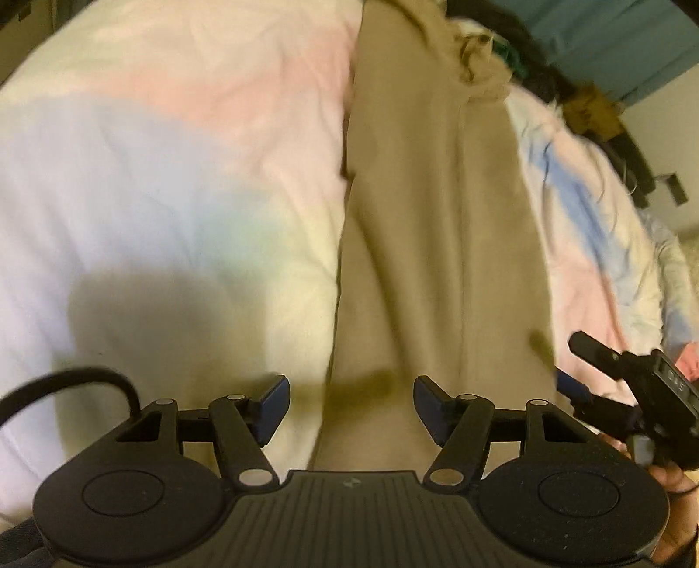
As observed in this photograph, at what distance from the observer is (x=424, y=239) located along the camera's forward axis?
0.785 feet

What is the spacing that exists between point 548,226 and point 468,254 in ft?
0.77

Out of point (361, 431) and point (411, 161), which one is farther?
point (411, 161)

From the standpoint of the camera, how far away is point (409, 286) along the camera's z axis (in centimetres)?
22.2

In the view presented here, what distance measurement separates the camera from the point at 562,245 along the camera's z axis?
1.316ft

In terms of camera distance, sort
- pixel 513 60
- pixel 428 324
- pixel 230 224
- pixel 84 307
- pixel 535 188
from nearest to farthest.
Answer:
pixel 84 307, pixel 230 224, pixel 428 324, pixel 535 188, pixel 513 60

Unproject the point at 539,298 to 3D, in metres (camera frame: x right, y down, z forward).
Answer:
(0.191, -0.006, 0.295)

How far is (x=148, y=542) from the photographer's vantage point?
3.6 cm

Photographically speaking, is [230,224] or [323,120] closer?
[230,224]

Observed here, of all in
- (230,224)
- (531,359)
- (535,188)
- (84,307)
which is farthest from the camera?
(535,188)

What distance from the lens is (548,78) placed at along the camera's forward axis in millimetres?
905

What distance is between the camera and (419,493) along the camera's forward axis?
0.06 metres

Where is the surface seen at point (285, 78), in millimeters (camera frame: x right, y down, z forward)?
(-62, -205, 241)

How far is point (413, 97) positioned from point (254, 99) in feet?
0.54

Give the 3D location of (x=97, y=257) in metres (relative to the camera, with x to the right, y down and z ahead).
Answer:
(-0.143, -0.026, 0.139)

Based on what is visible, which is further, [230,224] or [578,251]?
[578,251]

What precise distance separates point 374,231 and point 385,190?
3.9 centimetres

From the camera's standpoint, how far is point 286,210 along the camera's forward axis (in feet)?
0.68

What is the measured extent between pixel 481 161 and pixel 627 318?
1.617 feet

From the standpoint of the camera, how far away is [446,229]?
24.6 centimetres

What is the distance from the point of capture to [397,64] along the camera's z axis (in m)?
0.29

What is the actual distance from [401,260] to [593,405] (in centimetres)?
26.4

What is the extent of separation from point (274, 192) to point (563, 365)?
356 millimetres
